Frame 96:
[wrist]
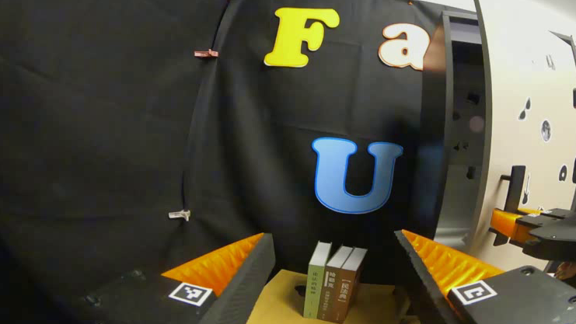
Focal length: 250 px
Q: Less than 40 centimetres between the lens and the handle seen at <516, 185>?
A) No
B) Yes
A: B
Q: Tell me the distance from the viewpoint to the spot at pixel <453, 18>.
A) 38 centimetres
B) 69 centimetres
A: A
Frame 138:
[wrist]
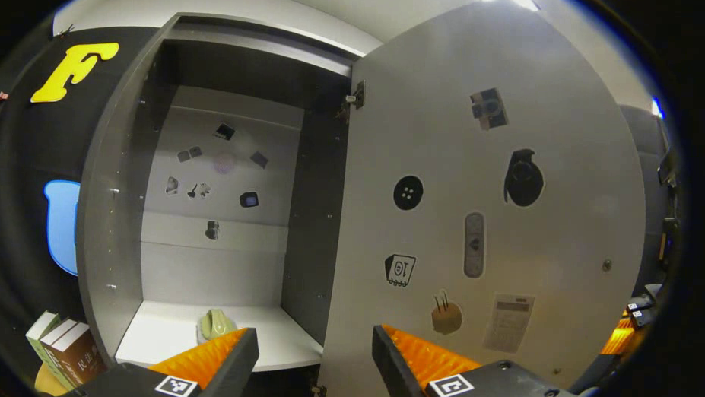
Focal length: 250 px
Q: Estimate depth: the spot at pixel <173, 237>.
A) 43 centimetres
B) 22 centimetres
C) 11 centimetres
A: A
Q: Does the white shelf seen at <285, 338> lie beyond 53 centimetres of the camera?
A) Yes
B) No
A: B
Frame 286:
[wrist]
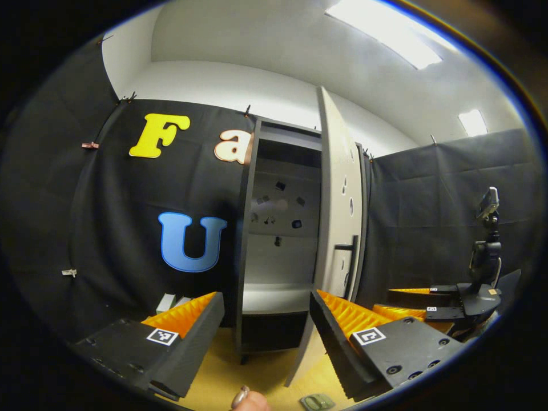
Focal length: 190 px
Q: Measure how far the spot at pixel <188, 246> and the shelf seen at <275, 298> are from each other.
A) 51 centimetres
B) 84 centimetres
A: A
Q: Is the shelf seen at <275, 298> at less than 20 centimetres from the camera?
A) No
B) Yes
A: A
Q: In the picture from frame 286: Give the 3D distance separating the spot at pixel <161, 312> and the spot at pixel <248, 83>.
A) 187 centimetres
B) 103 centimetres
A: A
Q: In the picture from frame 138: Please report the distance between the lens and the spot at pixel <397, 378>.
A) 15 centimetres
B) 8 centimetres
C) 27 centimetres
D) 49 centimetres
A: B
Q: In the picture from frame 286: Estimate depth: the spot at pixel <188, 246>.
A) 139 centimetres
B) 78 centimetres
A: B
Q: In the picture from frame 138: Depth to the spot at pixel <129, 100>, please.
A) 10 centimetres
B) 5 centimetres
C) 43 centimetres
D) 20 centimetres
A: D
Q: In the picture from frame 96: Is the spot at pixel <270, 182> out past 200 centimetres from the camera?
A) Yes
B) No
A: B
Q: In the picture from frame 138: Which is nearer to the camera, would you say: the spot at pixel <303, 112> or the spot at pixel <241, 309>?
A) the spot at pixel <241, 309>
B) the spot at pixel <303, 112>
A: A
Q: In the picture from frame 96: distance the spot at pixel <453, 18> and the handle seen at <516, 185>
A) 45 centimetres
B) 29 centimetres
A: A
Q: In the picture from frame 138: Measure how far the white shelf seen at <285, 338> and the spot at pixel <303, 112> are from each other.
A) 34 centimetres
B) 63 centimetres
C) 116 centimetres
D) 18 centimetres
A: B
